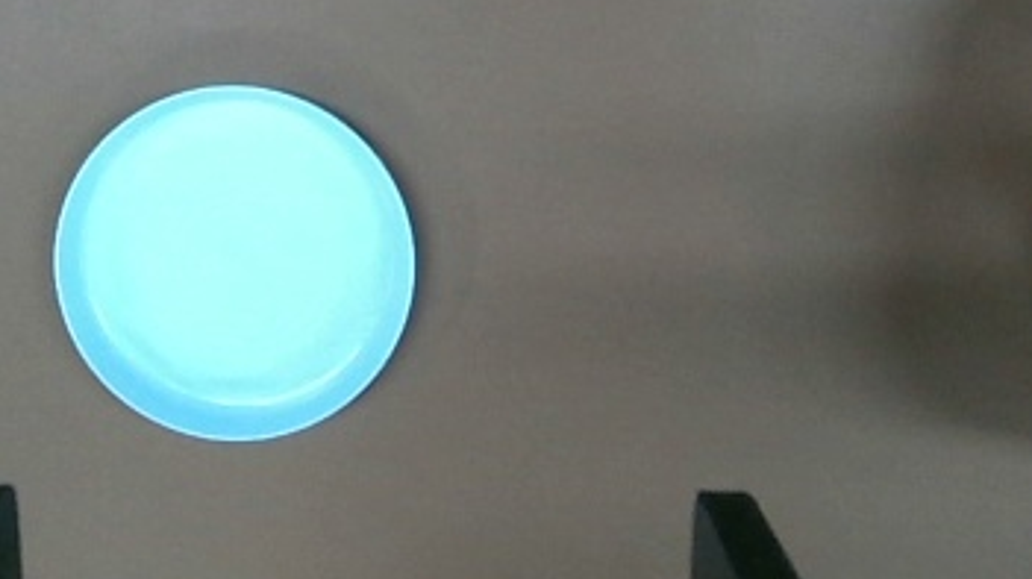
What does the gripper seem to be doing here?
Hovering over a table, possibly to handle a plate

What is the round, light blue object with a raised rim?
It is a plate.

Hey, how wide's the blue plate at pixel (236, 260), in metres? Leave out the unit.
0.187

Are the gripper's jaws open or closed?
Open

